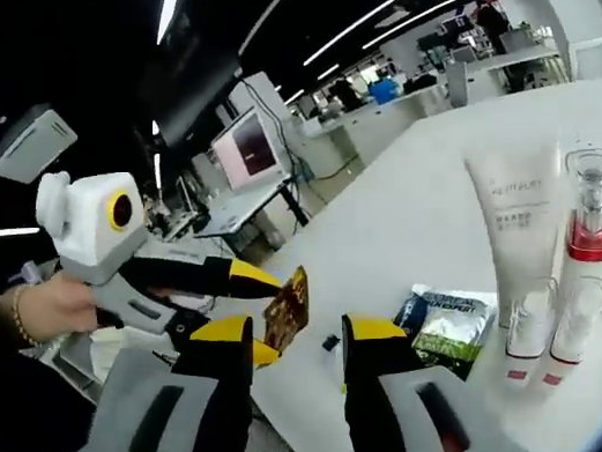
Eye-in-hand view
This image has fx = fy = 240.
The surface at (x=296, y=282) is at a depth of 169 millimeters.
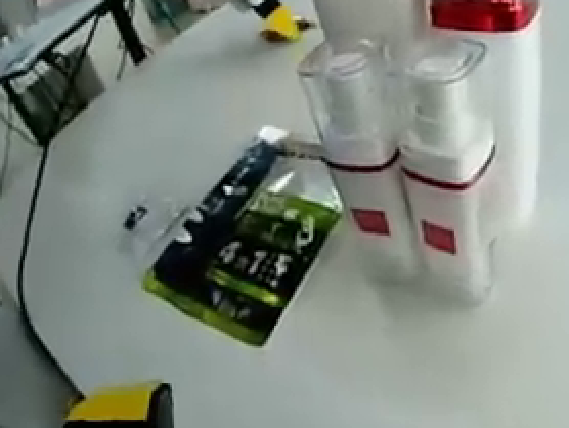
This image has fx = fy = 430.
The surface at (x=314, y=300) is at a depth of 226 millimeters.
